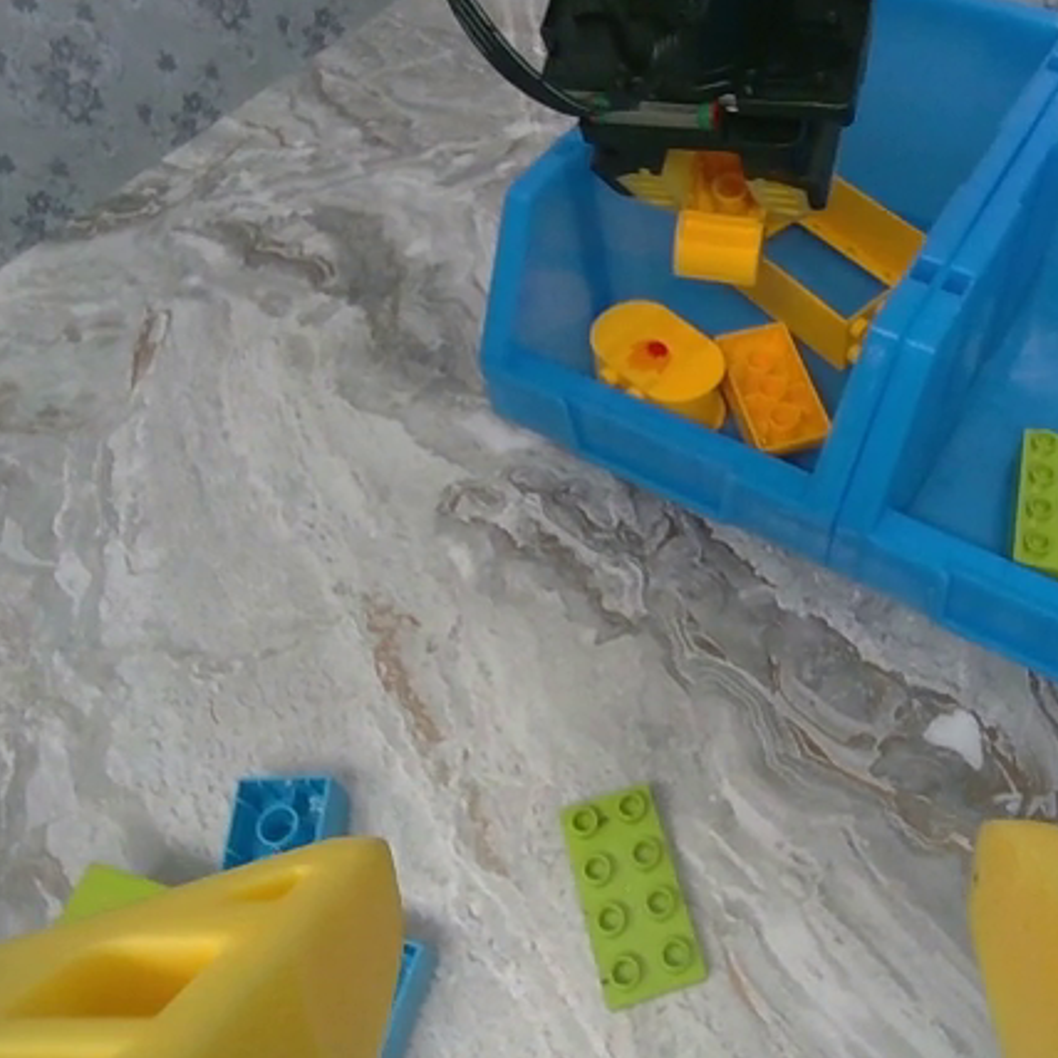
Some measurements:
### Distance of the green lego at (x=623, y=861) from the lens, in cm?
31.2

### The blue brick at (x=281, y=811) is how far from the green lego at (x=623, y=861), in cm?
11.3

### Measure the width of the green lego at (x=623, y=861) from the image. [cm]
3.1

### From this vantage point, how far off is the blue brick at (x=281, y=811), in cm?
31.4

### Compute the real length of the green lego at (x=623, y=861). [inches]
2.4

